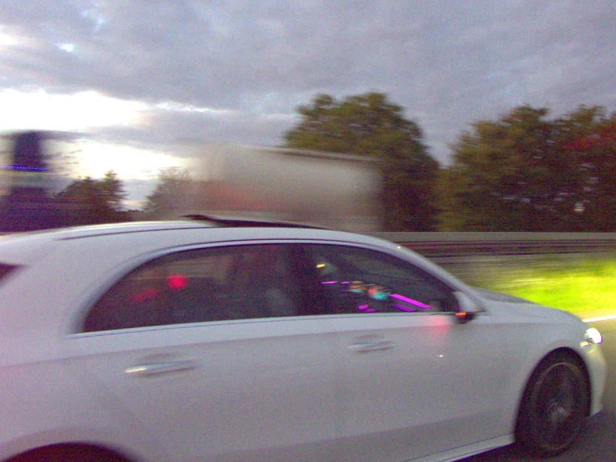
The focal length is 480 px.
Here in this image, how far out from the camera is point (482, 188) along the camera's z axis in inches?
1043

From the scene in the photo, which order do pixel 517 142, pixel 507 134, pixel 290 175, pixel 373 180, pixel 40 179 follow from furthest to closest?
pixel 517 142
pixel 507 134
pixel 373 180
pixel 290 175
pixel 40 179

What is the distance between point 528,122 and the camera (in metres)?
29.5

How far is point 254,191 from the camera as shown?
1487cm

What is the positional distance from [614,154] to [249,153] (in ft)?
90.3

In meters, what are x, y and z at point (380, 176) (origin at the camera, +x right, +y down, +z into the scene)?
(2.53, -1.84, 16.67)

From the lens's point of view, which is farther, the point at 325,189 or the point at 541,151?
the point at 541,151

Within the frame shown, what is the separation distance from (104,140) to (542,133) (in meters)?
26.4

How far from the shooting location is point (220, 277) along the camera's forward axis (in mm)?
2240

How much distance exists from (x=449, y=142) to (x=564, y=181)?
782 centimetres

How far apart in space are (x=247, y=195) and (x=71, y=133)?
15.8ft

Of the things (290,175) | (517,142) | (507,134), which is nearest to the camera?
(290,175)

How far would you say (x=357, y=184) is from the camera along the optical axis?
1616 centimetres

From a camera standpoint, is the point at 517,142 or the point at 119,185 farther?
the point at 517,142

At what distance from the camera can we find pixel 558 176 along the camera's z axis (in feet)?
93.7

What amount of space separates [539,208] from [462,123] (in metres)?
7.89

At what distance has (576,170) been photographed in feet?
92.3

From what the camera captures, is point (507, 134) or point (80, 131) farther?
point (507, 134)

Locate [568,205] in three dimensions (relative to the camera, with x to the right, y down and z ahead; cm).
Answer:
(1728, -157, 3033)

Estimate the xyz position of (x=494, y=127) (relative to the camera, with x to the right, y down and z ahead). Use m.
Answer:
(10.36, -5.53, 25.70)

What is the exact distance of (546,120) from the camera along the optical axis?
2869cm

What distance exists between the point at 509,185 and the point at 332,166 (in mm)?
15749

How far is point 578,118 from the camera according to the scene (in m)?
31.8
